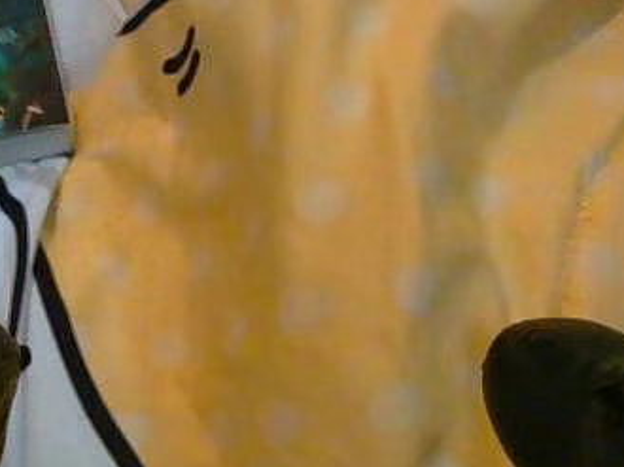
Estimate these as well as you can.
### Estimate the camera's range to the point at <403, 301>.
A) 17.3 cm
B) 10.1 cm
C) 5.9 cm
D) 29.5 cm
A) 17.3 cm

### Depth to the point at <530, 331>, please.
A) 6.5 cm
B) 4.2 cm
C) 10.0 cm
C) 10.0 cm

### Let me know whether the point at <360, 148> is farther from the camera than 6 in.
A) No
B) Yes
B) Yes

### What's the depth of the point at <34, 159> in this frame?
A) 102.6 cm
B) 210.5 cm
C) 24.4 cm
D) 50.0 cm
C) 24.4 cm

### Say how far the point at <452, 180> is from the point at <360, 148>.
2.3 cm

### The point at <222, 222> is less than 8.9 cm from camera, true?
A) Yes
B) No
B) No

